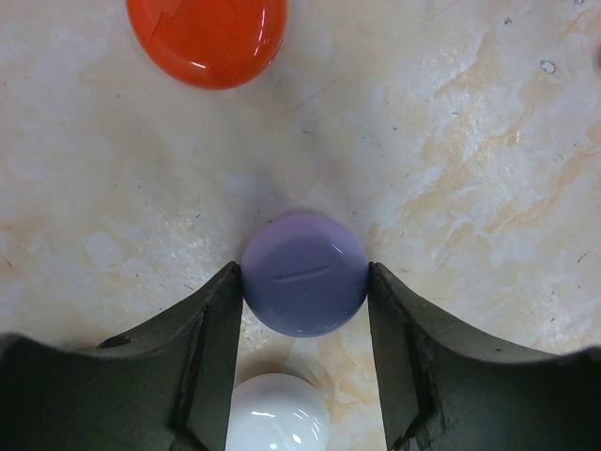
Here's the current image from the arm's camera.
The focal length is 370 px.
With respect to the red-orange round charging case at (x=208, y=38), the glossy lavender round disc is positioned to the right in the frame.
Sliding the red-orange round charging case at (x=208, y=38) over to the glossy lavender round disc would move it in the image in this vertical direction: down.
